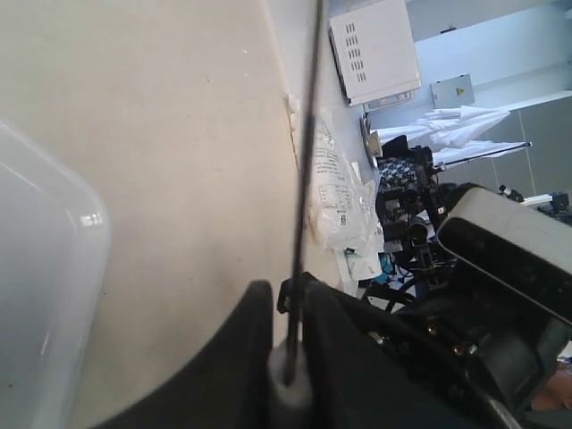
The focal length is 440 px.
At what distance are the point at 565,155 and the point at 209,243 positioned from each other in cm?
451.0

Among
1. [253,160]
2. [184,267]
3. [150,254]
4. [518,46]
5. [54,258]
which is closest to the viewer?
[54,258]

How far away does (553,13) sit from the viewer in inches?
157.11

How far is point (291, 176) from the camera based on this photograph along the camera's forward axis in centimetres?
66.9

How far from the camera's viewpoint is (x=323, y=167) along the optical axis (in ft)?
2.284

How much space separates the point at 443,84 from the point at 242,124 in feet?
13.874

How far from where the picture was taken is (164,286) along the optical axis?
308 millimetres

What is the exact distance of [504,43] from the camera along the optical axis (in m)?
4.132

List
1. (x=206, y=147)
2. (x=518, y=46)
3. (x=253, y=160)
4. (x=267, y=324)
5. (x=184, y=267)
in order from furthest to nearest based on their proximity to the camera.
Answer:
(x=518, y=46)
(x=253, y=160)
(x=206, y=147)
(x=184, y=267)
(x=267, y=324)

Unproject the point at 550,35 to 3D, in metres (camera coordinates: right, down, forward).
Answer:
(2.409, -1.443, 4.030)

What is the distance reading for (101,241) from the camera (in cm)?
24.8

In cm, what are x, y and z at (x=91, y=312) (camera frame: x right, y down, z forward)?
(-10.1, 6.2, 23.2)

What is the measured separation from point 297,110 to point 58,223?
1.780ft

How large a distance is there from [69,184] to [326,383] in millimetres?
209

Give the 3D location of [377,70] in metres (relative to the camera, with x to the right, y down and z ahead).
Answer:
(0.287, -0.383, 1.362)

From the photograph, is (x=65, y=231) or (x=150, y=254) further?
(x=150, y=254)

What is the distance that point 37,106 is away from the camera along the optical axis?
240 mm

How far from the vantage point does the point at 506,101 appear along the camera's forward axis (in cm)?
421.9

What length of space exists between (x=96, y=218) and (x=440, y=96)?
4.499 m

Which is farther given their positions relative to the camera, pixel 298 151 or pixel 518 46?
pixel 518 46

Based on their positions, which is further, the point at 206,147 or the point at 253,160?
the point at 253,160

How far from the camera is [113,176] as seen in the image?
11.22 inches

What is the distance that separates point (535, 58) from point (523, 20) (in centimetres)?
36.7
